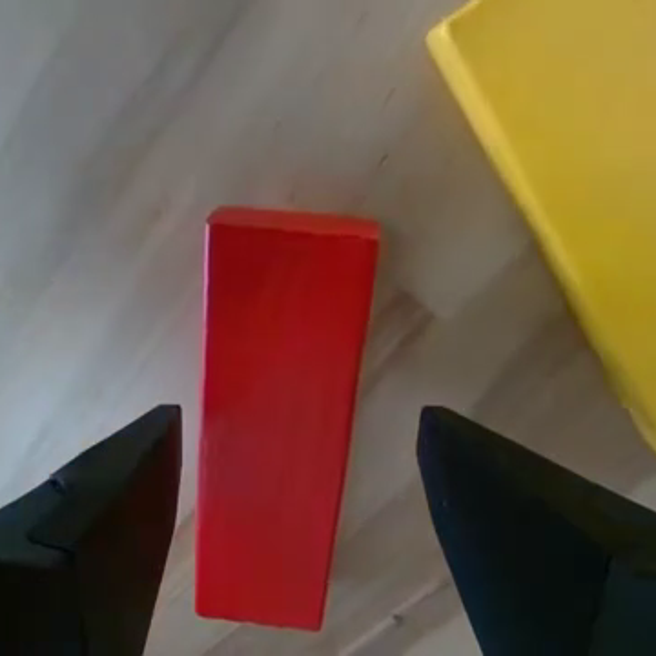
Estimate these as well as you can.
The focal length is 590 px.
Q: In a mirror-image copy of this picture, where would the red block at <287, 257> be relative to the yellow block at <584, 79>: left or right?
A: Right
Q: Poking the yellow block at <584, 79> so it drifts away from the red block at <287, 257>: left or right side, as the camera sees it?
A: Left
